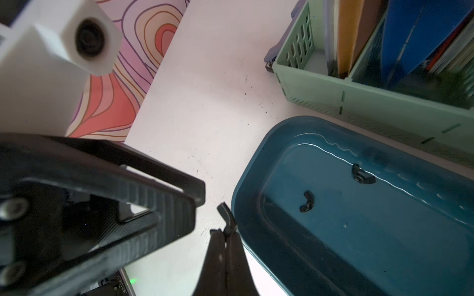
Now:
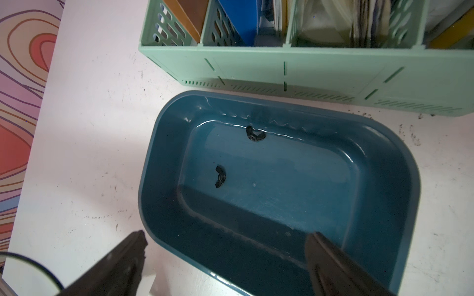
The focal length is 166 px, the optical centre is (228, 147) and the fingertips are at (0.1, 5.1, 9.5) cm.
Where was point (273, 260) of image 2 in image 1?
out of view
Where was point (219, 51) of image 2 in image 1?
[370, 91]
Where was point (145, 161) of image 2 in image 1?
[247, 167]
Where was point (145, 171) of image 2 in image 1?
[244, 175]
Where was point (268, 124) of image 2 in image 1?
[384, 171]
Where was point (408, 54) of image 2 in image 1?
out of view
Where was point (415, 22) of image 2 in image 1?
out of view
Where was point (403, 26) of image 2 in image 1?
out of view
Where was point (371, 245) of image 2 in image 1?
out of view
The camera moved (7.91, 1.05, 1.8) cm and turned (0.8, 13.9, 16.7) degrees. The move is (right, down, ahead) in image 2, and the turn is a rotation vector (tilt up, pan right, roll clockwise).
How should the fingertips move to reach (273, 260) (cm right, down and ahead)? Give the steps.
Match in image 1: out of view, so can't triangulate
Depth ≈ 19.1 cm
Right of the camera ≈ 5.1 cm
Down from the camera ≈ 12.1 cm
Offset = (right, down, depth) - fingertips = (5.1, 12.1, 19.1) - (0.1, 5.1, 9.5) = (5.0, 7.0, 9.6) cm
Between the fingers? no
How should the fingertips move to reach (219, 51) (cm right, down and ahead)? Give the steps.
Match in image 1: (370, 91)
Lens distortion: small
Corrected for the turn = (370, 91) rotated by (-0.8, -13.9, -16.7) degrees = (294, 74)
Parallax in x = 294 - 219 = 75 px
Pixels from centre = 294 - 228 = 66 px
Depth = (focal length · move right - pixels from centre · move ahead) / parallax = (166 · 7.91 - 66 · 1.8) / 75 = (1313.06 - 118.8) / 75 = 1194.26 / 75 = 15.9 cm
Right of the camera ≈ -0.9 cm
Down from the camera ≈ -8.7 cm
Offset = (right, down, depth) - fingertips = (-0.9, -8.7, 15.9) - (0.1, 5.1, 9.5) = (-1.0, -13.8, 6.4) cm
Between the fingers? no
